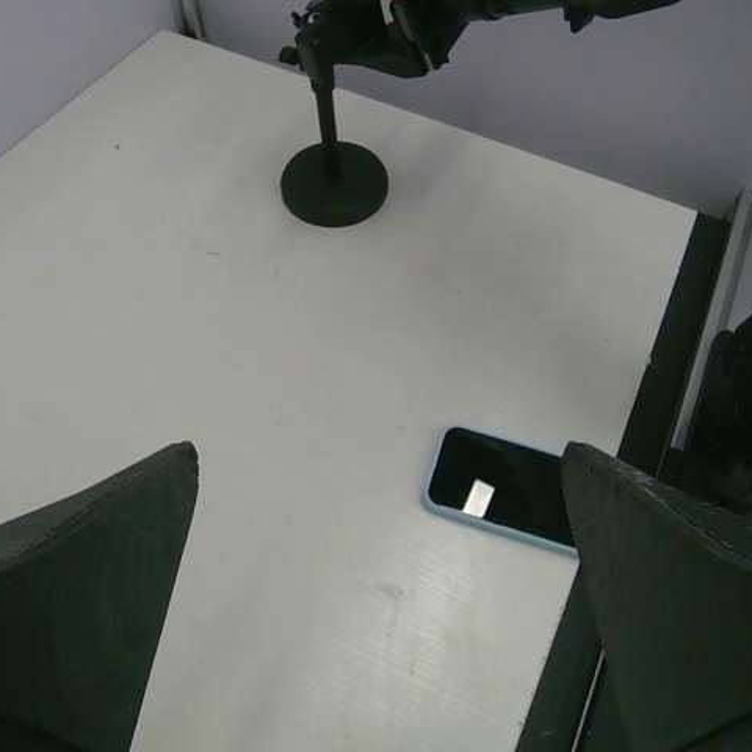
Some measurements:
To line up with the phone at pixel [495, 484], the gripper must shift right.
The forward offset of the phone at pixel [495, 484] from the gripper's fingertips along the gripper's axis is 161 mm.
